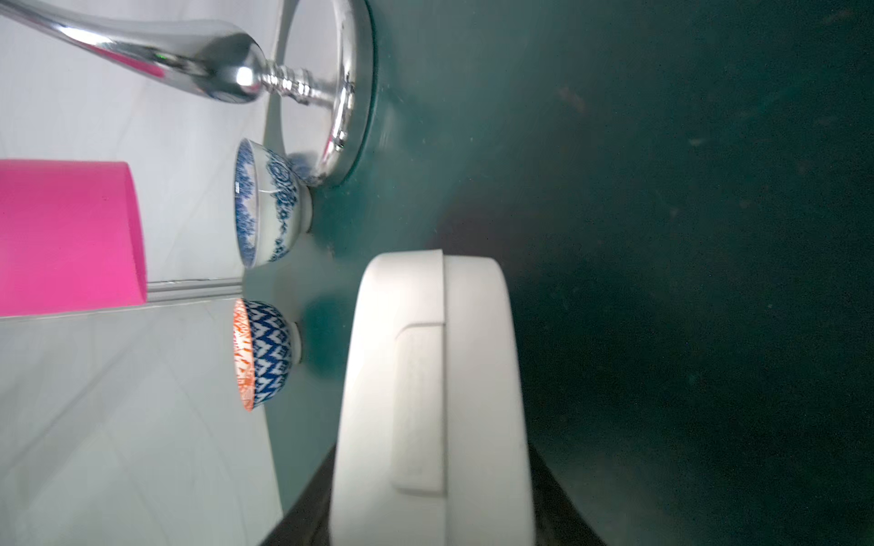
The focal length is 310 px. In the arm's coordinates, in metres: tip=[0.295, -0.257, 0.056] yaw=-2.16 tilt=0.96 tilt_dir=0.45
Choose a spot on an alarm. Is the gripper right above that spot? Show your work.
Alarm: at (425, 378)
Where the gripper would land: (526, 392)
Error right in the picture ~ 0.022 m (measured parallel to the ground, though from here the point appears left of the landing spot)
Error up in the picture ~ 0.029 m
Picture right, in the arm's axes = (cos(yaw), sin(yaw)) = (cos(-2.16), sin(-2.16)) = (-0.556, -0.831)
Picture up, in the arm's axes = (-sin(yaw), cos(yaw)) = (0.831, -0.556)
Move = error right * picture right + error up * picture up = 0.022 * (-0.556, -0.831) + 0.029 * (0.831, -0.556) = (0.012, -0.034) m
New position = tip + move = (0.295, -0.257) + (0.012, -0.034) = (0.307, -0.291) m
Distance to move = sqrt(0.012**2 + (-0.034)**2) = 0.036 m
Lined up (within 0.02 m)? 0.036 >= 0.02, so no
